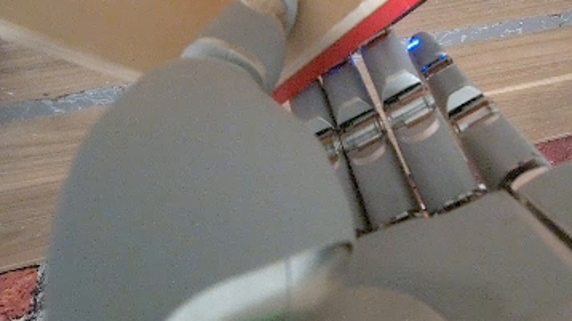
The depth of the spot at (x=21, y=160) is thirteen inches.
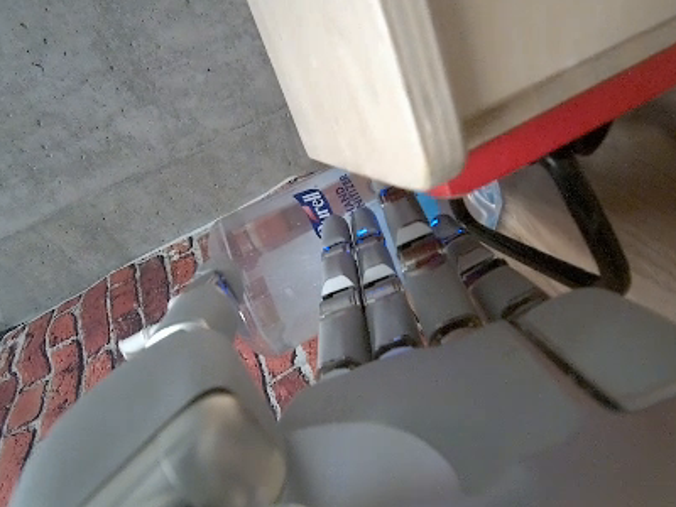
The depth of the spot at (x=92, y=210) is thirty-two inches.
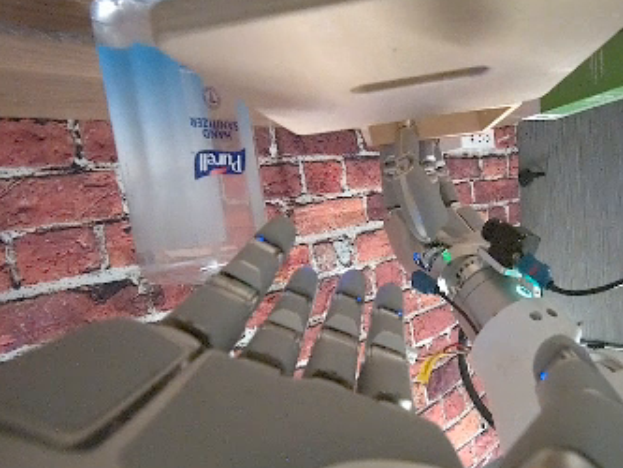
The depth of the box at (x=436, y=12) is five inches.
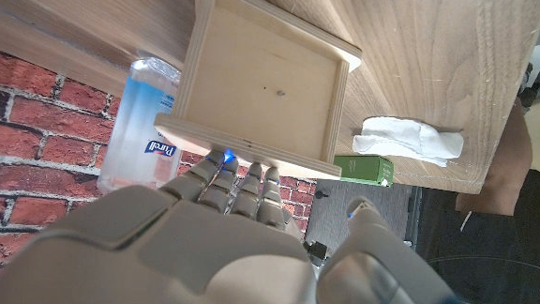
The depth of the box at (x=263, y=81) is six inches.
